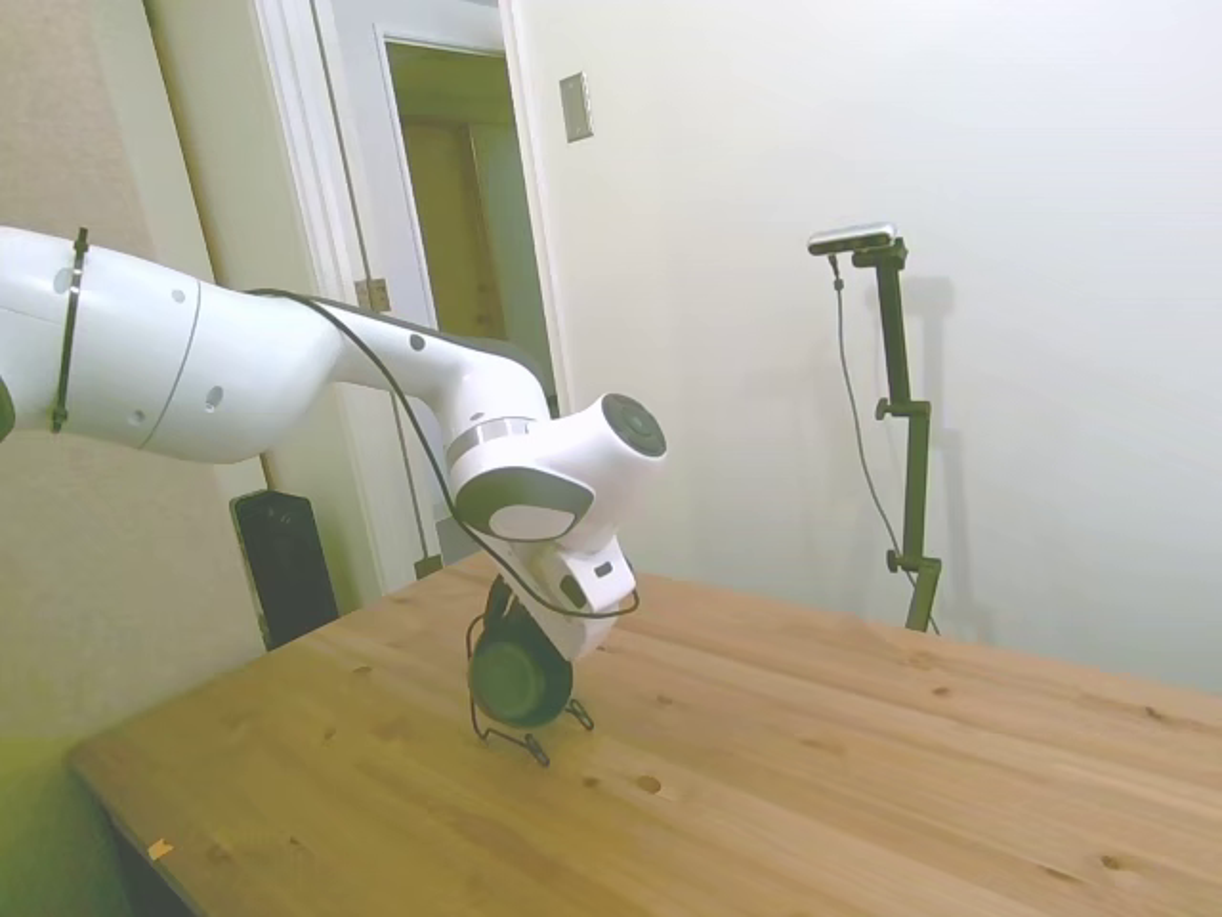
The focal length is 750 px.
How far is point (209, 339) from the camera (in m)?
0.423
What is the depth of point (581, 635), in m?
0.703
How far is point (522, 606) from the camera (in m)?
0.773
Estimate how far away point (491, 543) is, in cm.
76.8
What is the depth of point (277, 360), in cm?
45.3
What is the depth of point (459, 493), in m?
0.581
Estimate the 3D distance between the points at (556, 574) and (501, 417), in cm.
16.7
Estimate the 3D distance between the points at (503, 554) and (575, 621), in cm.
10.6
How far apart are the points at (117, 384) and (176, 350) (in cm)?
3.4
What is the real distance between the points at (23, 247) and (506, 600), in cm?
51.6
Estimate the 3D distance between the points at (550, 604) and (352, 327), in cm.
32.6
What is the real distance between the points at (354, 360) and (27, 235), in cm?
21.4
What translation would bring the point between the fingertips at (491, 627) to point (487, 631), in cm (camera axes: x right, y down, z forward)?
-0.2, 0.1, -1.2
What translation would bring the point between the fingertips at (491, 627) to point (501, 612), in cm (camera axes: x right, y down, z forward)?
1.6, -2.5, -3.8
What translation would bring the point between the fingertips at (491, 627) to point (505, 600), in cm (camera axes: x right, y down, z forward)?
2.2, -3.9, -4.8
